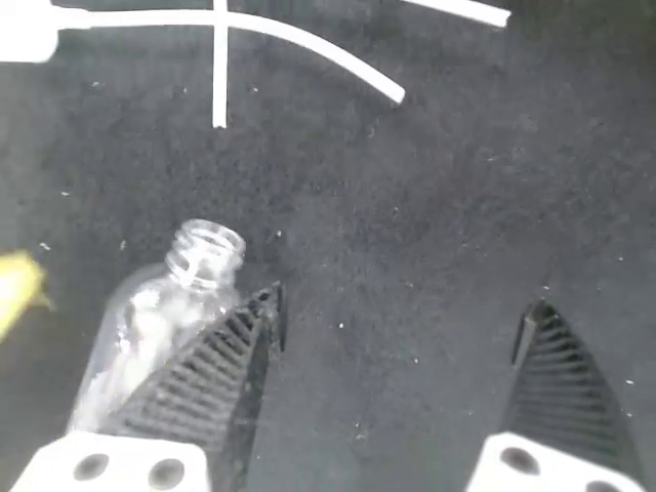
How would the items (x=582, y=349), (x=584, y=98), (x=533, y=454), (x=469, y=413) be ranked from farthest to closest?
(x=469, y=413)
(x=584, y=98)
(x=582, y=349)
(x=533, y=454)

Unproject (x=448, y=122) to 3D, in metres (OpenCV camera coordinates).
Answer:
(0.038, -0.035, 0.139)

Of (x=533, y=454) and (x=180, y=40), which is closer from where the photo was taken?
(x=533, y=454)

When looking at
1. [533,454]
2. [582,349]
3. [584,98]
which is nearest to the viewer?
[533,454]

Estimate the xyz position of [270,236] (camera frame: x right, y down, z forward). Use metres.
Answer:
(-0.017, -0.002, 0.153)

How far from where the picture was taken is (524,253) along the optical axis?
0.150 metres

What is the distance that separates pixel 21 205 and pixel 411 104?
132 mm

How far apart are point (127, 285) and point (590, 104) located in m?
0.158

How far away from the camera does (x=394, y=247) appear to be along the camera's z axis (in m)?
0.152

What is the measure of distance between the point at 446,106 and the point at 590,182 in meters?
0.050

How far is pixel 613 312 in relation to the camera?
0.505 feet

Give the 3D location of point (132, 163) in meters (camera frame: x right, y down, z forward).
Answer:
(-0.061, -0.025, 0.150)

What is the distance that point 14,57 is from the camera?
0.136 metres

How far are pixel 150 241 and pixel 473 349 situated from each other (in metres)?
0.117

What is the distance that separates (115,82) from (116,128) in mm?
14

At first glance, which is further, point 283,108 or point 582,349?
point 283,108

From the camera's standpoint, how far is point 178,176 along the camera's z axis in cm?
15.0

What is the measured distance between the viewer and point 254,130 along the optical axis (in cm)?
14.3

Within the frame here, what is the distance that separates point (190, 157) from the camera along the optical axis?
5.81 inches

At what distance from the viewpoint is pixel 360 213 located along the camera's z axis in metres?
0.149

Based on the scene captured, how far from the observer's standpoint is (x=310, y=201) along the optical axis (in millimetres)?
149

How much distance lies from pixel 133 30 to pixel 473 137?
105 mm
